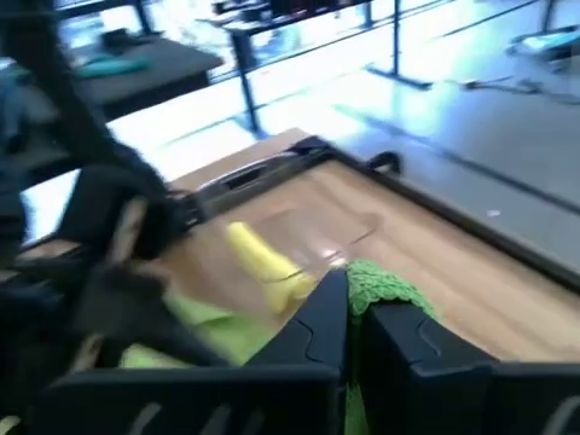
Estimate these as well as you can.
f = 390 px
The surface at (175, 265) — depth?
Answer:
0.627 meters from the camera.
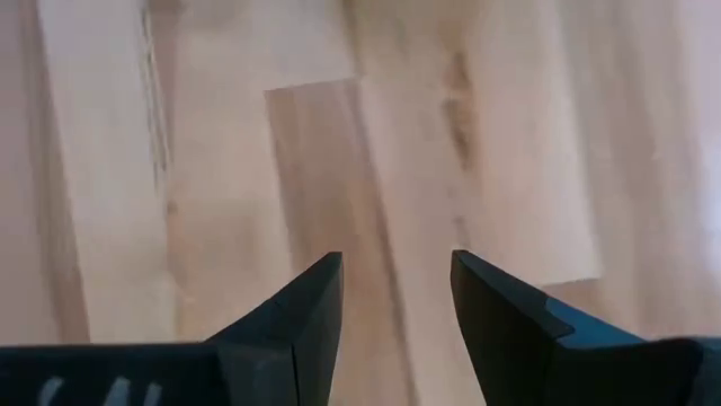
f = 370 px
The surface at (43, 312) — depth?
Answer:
0.154 meters from the camera.
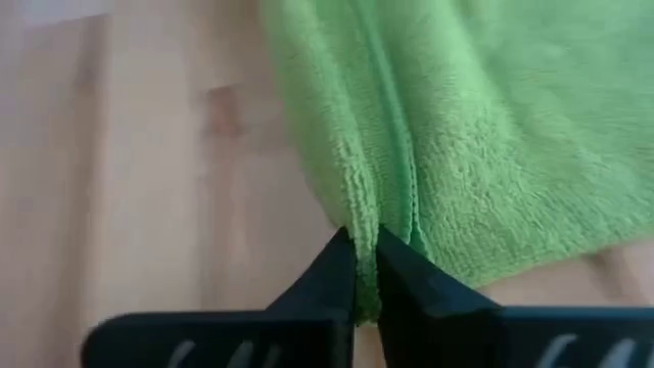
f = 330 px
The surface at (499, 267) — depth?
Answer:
0.114 meters from the camera.
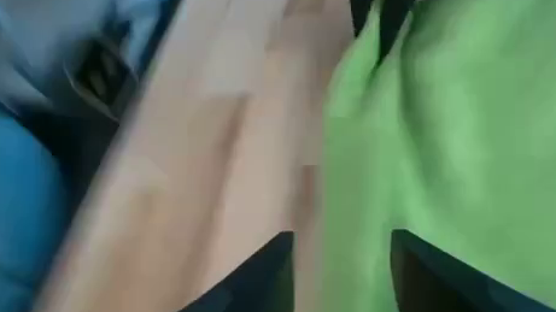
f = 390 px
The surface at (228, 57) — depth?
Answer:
0.287 meters from the camera.
